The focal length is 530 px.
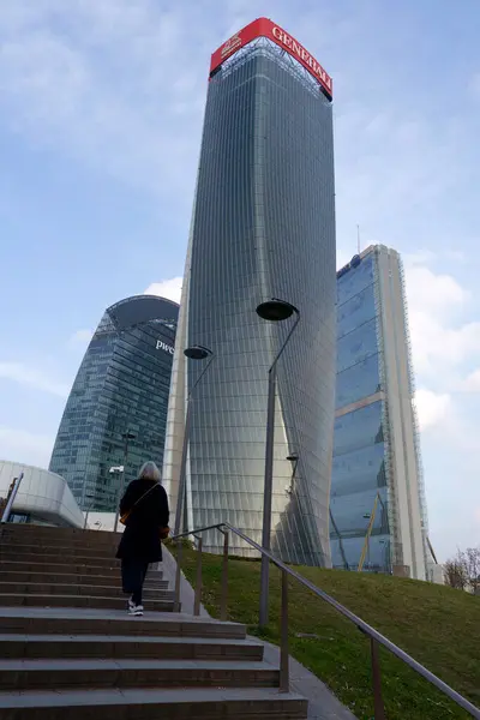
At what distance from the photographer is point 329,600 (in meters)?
4.41

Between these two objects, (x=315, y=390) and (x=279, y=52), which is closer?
(x=315, y=390)

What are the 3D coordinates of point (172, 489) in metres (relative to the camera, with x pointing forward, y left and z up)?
(47.12, 6.05, -11.52)

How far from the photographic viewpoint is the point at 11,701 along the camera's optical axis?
3.65 meters

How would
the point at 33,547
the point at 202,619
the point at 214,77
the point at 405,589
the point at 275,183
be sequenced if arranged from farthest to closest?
1. the point at 214,77
2. the point at 275,183
3. the point at 405,589
4. the point at 33,547
5. the point at 202,619

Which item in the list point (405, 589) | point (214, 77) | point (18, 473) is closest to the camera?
point (405, 589)

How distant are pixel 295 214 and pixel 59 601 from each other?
51574 mm

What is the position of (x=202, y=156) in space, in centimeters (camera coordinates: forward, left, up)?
(5953, 426, 2294)

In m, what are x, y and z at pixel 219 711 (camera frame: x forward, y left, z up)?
(4.10, 0.16, -2.73)

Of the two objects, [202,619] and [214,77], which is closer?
[202,619]

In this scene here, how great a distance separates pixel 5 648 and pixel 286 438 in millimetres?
40201

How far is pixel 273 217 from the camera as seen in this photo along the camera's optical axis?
51250 mm

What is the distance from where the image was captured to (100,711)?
148 inches

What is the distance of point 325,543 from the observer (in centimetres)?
4569

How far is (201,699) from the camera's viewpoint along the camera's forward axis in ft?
13.6

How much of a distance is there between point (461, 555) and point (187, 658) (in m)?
80.6

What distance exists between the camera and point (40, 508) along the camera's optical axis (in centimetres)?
4375

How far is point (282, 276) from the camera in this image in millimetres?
49750

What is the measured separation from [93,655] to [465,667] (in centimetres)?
651

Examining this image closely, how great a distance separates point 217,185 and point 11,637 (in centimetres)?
5451

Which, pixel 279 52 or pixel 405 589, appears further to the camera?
pixel 279 52

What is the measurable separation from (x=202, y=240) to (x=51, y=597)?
48928 mm

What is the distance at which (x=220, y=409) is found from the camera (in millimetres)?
47031
